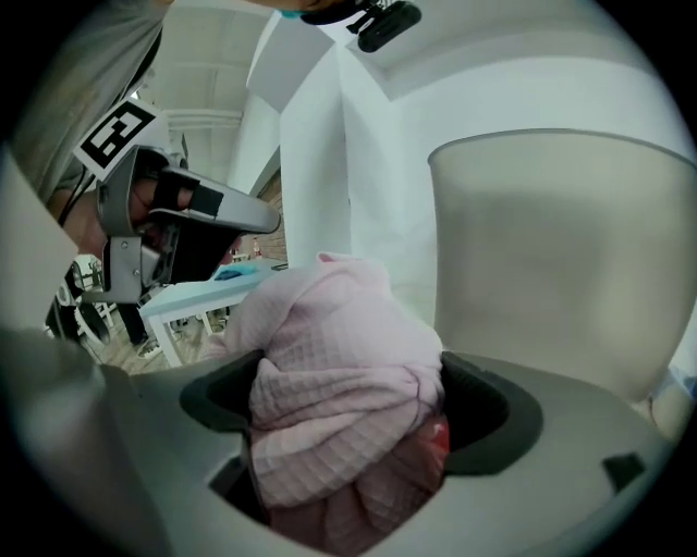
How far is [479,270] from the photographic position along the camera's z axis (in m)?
0.13

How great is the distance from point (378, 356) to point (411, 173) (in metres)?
0.46

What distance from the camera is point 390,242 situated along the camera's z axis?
40.7 cm

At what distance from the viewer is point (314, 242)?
445 mm

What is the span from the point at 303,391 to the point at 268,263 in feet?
4.03

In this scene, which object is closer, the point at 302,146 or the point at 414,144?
the point at 414,144

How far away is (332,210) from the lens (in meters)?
0.35

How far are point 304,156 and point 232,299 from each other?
1.829 feet

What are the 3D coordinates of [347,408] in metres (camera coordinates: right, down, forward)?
(0.000, 0.054, 0.056)

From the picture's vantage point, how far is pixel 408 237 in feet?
1.40

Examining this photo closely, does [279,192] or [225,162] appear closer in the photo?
[279,192]

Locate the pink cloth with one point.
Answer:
(337, 348)

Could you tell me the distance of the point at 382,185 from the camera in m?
0.36

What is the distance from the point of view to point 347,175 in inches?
11.58

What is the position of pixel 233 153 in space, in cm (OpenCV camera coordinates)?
(-173.6, -186.8, 186.0)

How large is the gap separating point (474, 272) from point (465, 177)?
0.09 m

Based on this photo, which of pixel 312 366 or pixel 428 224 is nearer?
pixel 312 366

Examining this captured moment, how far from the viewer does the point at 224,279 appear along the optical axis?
0.67 metres
